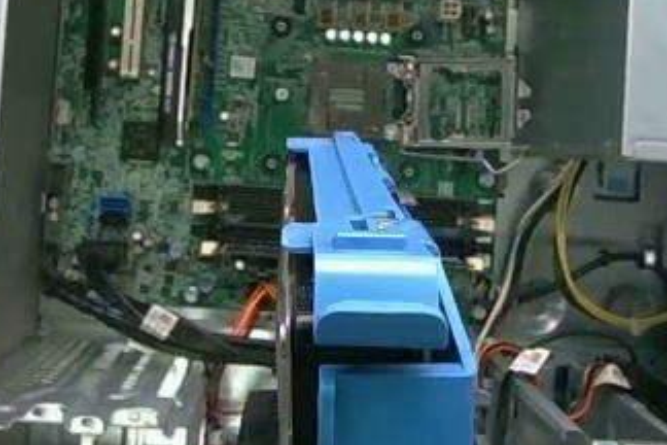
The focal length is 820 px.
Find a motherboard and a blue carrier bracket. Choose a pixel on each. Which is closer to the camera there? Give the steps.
Motherboard: at (243, 17), depth ≈ 44.9 cm
Blue carrier bracket: at (375, 258), depth ≈ 11.1 cm
Depths: 11.1 < 44.9
Closer: blue carrier bracket
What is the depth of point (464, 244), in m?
0.435
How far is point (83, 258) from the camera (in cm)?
40.7
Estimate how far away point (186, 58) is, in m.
0.377
